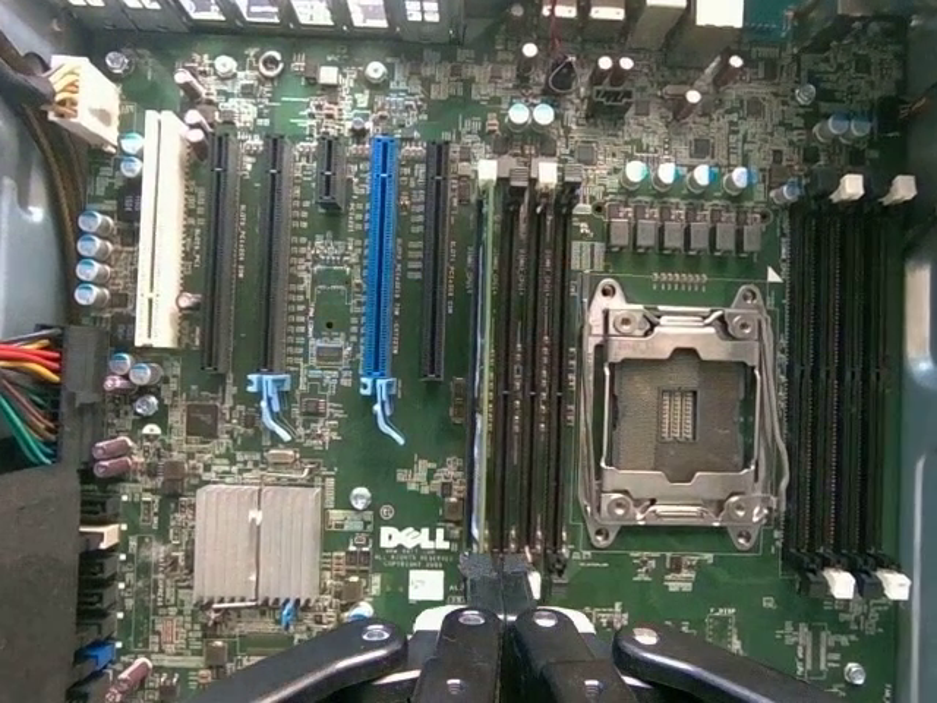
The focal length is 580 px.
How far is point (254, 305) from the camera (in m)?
0.224
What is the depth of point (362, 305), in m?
0.225
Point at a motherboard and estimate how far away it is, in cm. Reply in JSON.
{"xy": [437, 303], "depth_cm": 22.0}
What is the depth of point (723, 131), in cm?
23.1
